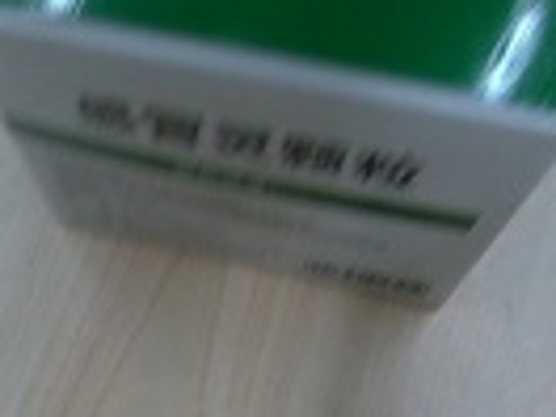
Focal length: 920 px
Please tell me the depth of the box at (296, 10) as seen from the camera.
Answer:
roughly 10.9cm
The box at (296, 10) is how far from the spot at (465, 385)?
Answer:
roughly 8.8cm
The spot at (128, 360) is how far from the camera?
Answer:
roughly 16.8cm
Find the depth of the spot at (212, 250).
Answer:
roughly 17.1cm
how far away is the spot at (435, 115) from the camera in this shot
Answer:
roughly 10.8cm
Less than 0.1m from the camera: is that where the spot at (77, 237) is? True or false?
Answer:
false
